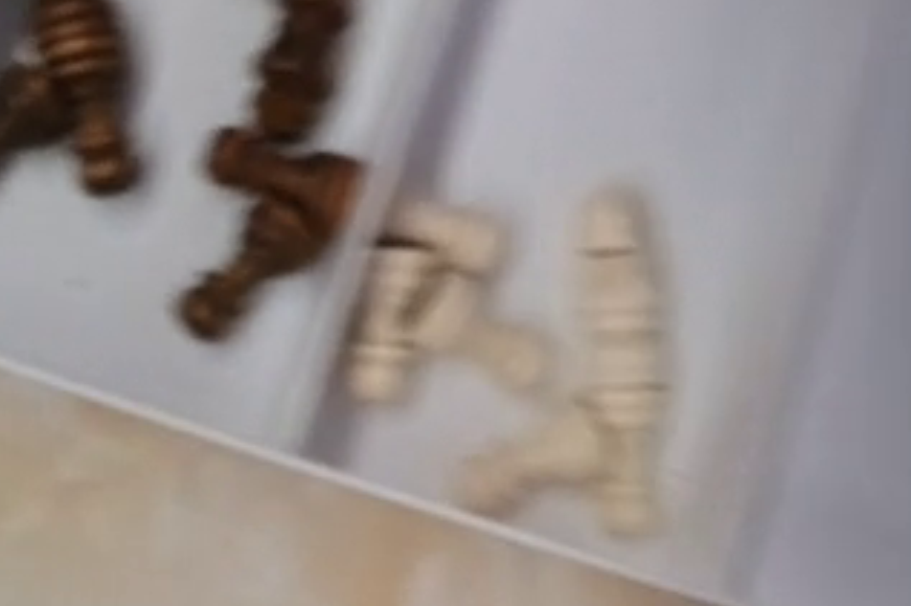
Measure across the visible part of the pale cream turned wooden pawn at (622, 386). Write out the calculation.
Physical size ≈ 6.5 cm
Edges: (622, 190), (622, 535)
Apparent size = 535 - 190 = 345 px
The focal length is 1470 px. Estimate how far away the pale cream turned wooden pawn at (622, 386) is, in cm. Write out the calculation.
Distance from the camera = focal length · physical size / apparent size = 1470 · 6.5 / 345 = 27.7 cm
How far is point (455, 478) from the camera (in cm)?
26.7
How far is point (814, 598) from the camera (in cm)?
28.3
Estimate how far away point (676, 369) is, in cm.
28.0
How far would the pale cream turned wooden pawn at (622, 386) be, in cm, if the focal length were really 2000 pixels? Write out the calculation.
Distance from the camera = focal length · physical size / apparent size = 2000 · 6.5 / 345 = 37.7 cm
